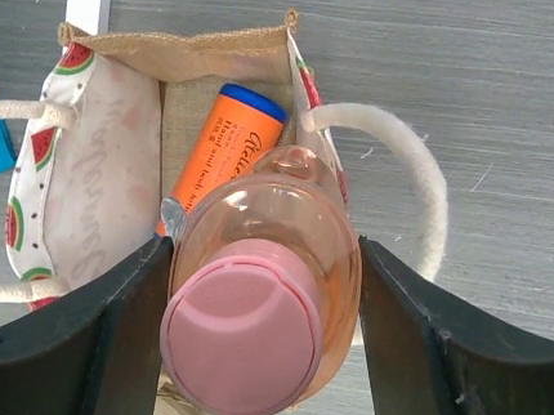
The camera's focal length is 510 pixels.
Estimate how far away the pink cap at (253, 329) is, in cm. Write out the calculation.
True size ≈ 3.3 cm
Opposite edges: (161, 329), (321, 329)
Size in the image = 321 - 161 = 160 px
Distance = focal length · true size / size in the image = 510 · 3.3 / 160 = 10.5 cm
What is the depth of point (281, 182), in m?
0.143
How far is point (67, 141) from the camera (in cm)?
30.4
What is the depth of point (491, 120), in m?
0.400
